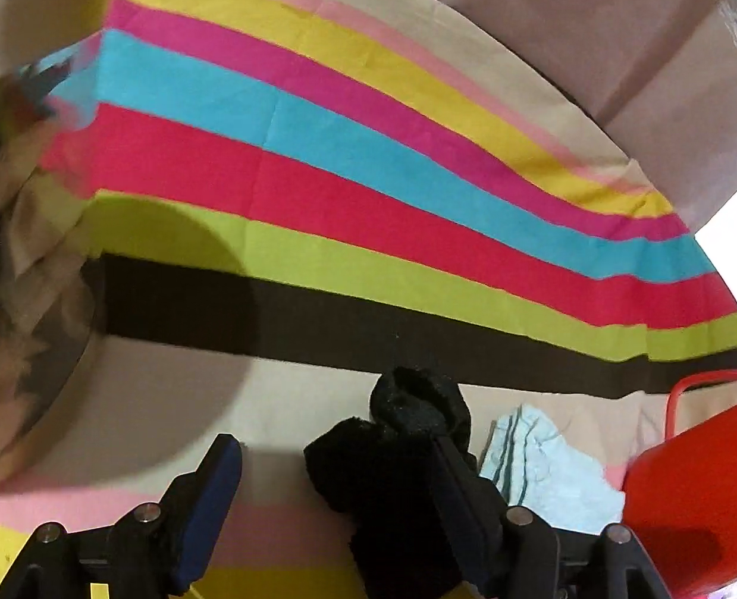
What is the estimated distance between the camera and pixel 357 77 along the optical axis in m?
0.278

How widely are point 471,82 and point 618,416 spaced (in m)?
0.338

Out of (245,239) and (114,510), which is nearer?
(114,510)

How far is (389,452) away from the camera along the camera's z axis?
4.29 inches

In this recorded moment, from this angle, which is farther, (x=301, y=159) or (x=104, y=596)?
(x=301, y=159)

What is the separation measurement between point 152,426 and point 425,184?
27.2cm

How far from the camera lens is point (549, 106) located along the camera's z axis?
0.350 m

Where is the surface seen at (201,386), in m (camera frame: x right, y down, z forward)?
(-0.062, 0.032, 0.123)

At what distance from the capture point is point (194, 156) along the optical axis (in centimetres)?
19.4

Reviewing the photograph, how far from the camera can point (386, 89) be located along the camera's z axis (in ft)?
0.959

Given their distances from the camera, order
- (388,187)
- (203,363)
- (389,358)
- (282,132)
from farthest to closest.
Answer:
(388,187) → (282,132) → (389,358) → (203,363)

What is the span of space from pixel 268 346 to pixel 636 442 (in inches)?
12.18

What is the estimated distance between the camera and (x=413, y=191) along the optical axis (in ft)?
0.953

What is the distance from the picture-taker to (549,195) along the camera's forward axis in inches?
15.87

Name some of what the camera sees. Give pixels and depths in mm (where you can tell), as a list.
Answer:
- crumpled black sock (398,505): 101 mm
- handle (719,481)
- bright striped cloth (338,184): 248 mm
- towel (541,469)

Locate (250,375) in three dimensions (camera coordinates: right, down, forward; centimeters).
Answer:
(-4.6, 2.9, 13.6)

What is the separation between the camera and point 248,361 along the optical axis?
13.9 centimetres

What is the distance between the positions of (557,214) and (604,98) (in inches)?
7.66
